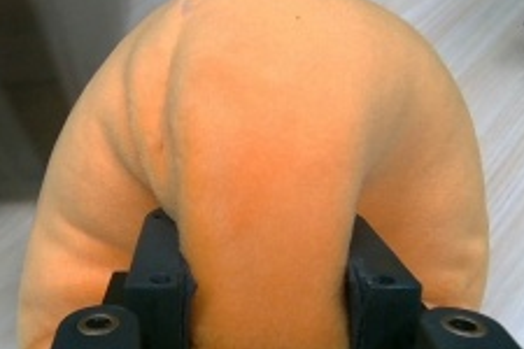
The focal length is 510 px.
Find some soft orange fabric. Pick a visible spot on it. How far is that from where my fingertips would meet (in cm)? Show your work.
Where the fingertips would meet: pixel (250, 255), depth ≈ 11.4 cm
Soft orange fabric: pixel (271, 122), depth ≈ 8.5 cm
Forward = object depth - fingertip depth = 8.5 - 11.4 = -2.9 cm
Right of the fingertips ≈ 0.1 cm
Down from the fingertips ≈ -2.4 cm
Straight-line distance = sqrt(forward^2 + right^2 + down^2) = sqrt((-2.9)^2 + 0.1^2 + (-2.4)^2) = 3.8 cm
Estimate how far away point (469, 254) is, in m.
0.121
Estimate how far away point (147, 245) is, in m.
0.090
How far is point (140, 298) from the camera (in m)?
0.077
